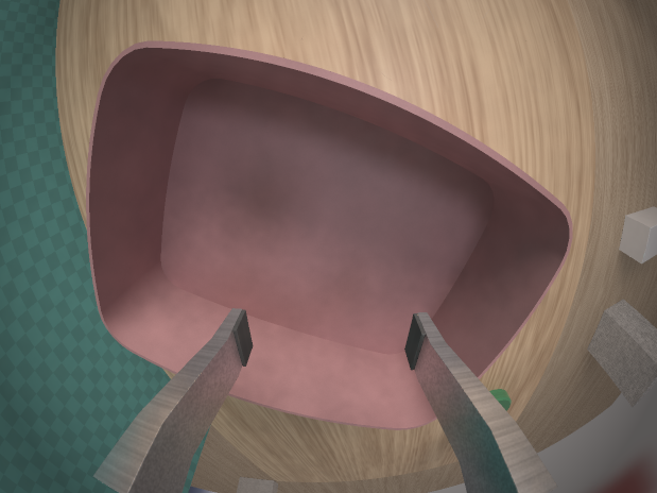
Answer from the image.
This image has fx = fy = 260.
Depth of the bin at pixel (306, 228) from the viewer?
Options: 10 centimetres | 36 centimetres | 19 centimetres
19 centimetres

The spot at pixel (186, 343) — depth?
Options: 17 centimetres | 60 centimetres | 32 centimetres | 9 centimetres
17 centimetres

Of the two, the spot at pixel (117, 265) and the spot at pixel (378, 286), which is closest to the camera?
Options: the spot at pixel (378, 286) | the spot at pixel (117, 265)
the spot at pixel (117, 265)

Hey, which is nearer the camera, the spot at pixel (55, 158) or the spot at pixel (197, 247)?
Options: the spot at pixel (197, 247) | the spot at pixel (55, 158)
the spot at pixel (197, 247)

Please compute the straight-line distance between the bin at pixel (306, 228) and the spot at pixel (378, 286).
Options: 8 centimetres | 13 centimetres
8 centimetres

